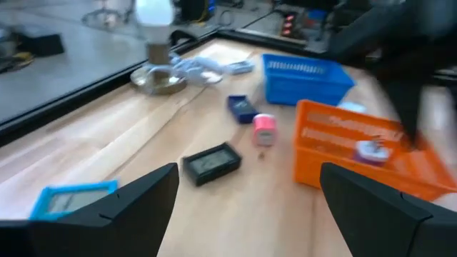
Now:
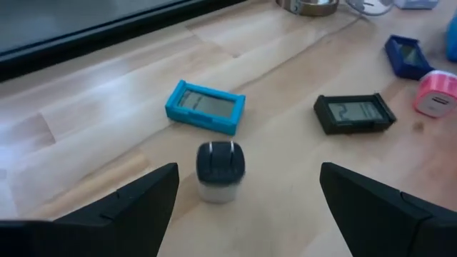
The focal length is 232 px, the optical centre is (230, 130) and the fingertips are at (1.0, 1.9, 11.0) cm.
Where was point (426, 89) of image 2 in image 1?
[256, 128]
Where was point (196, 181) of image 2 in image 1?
out of view
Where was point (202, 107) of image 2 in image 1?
[74, 204]
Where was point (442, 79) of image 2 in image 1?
[261, 119]
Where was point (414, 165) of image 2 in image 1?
[264, 185]
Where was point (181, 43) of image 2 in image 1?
[42, 150]
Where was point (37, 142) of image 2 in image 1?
out of view
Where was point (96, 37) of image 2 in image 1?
out of view
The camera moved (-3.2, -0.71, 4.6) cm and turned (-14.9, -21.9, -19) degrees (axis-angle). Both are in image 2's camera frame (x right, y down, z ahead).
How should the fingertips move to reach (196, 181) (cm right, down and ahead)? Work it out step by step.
In image 1: out of view, so can't triangulate
Depth by eye: about 17.0 cm
Right of the camera = (x - centre x) * depth / focal length = (196 - 230) * 17.0 / 232 = -2.5 cm
Down from the camera = (y - centre y) * depth / focal length = (181 - 130) * 17.0 / 232 = 3.7 cm
Offset = (right, down, depth) - fingertips = (-2.5, 3.7, 17.0) - (1.0, 1.9, 11.0) = (-3.5, 1.8, 6.0) cm
If I closed now, would that point be between the fingertips? no
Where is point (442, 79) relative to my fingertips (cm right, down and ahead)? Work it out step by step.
In image 1: (261, 119)
Lens distortion: small
With the camera's turn undone = (261, 119) rotated by (14.9, 21.9, 19) degrees = (378, 80)
Parallax in x = 378 - 442 = -64 px
Pixels from centre = 378 - 230 = 148 px
Depth = (focal length * move right - pixels from centre * move ahead) / parallax = (232 * (-3.2) - 148 * 4.6) / (-64) = (-742.4 - 680.8) / (-64) = -1423.2 / (-64) = 22.2 cm
Right of the camera: about 20.5 cm
Down from the camera: about -5.0 cm
Offset = (right, down, depth) - fingertips = (20.5, -5.0, 22.2) - (1.0, 1.9, 11.0) = (19.5, -6.9, 11.2) cm
If I closed now, would that point be between the fingertips? no
